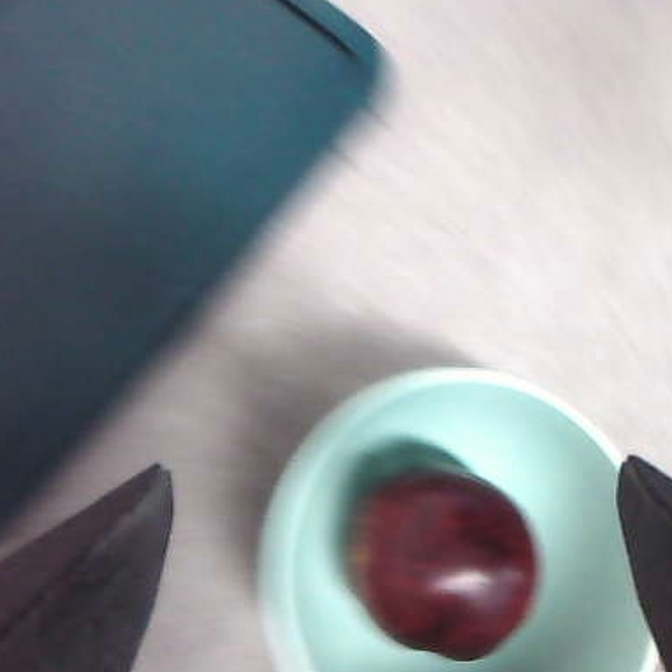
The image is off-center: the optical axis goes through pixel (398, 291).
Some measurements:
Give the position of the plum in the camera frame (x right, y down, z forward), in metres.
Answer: (0.013, 0.080, 0.236)
